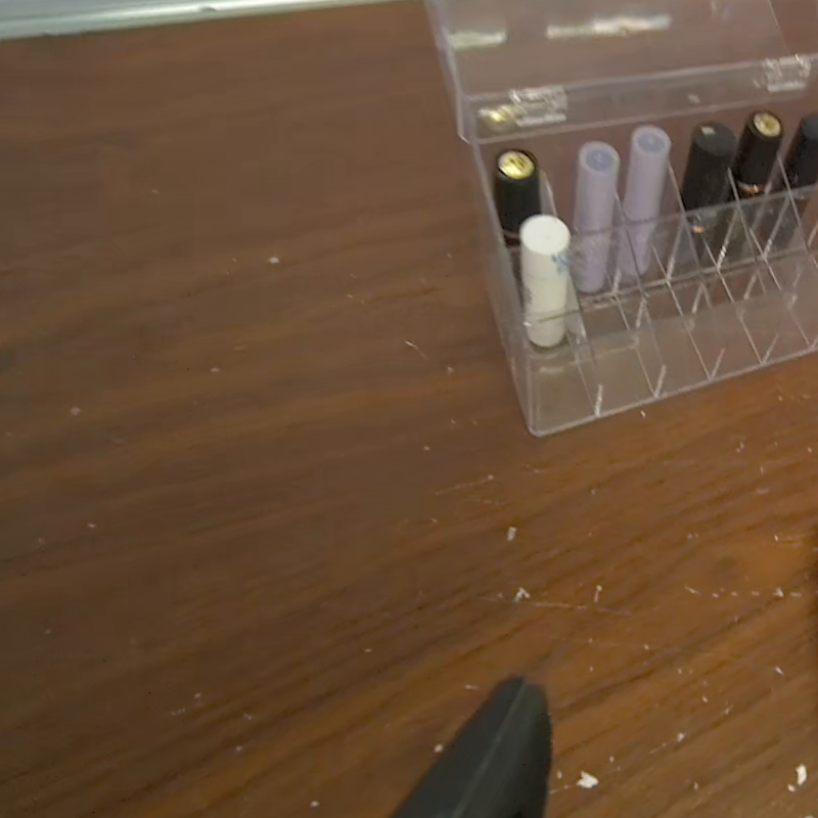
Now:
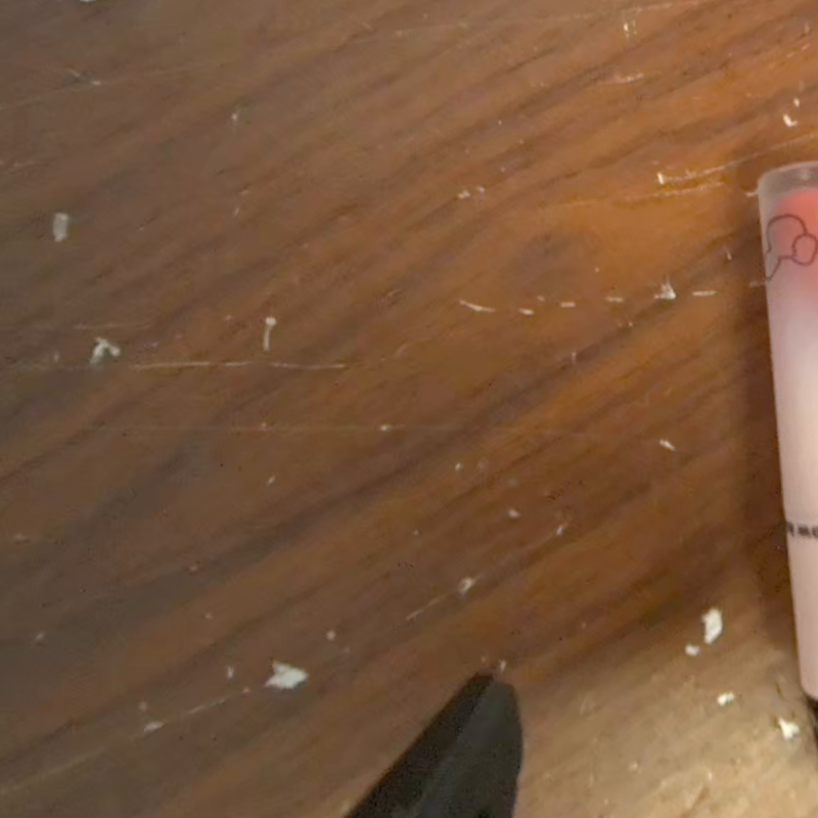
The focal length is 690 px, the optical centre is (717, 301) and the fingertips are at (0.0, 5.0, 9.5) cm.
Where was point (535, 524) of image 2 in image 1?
[715, 706]
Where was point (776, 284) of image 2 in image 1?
out of view
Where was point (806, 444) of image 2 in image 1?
out of view
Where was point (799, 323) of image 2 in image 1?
out of view
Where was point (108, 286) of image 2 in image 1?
[528, 564]
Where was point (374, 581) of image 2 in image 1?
[636, 730]
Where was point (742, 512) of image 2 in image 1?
[816, 711]
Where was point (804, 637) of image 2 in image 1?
out of view
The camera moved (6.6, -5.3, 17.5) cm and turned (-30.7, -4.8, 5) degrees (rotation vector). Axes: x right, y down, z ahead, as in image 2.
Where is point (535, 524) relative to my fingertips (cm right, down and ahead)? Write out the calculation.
Match in image 1: (715, 706)
Lens distortion: small
With the camera's turn undone = (715, 706) rotated by (30.7, 4.8, -5) degrees = (786, 295)
Shift in x = 786 - 535 = 251 px
Pixels from centre = 786 - 717 = 69 px
Depth = (focal length * move right - pixels from centre * move ahead) / shift = (690 * 6.6 - 69 * 17.5) / 251 = (4554 - 1207.5) / 251 = 3346.5 / 251 = 13.3 cm
Right of the camera ≈ -3.5 cm
Down from the camera ≈ 4.0 cm
From the fingertips = (right, down, depth) - fingertips = (-3.5, 4.0, 13.3) - (0.0, 5.0, 9.5) = (-3.5, -1.0, 3.8) cm
Is that point where the fingertips would close? no
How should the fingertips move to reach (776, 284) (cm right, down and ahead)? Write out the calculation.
Match in image 1: out of view, so can't triangulate
Estimated depth ≈ 13.2 cm
Right of the camera = (x - centre x) * depth / focal length = (776 - 717) * 13.2 / 690 = 1.1 cm
Down from the camera = (y - centre y) * depth / focal length = (284 - 301) * 13.2 / 690 = -0.3 cm
From the fingertips = (right, down, depth) - fingertips = (1.1, -0.3, 13.2) - (0.0, 5.0, 9.5) = (1.1, -5.3, 3.7) cm
Is that point where the fingertips would close? no
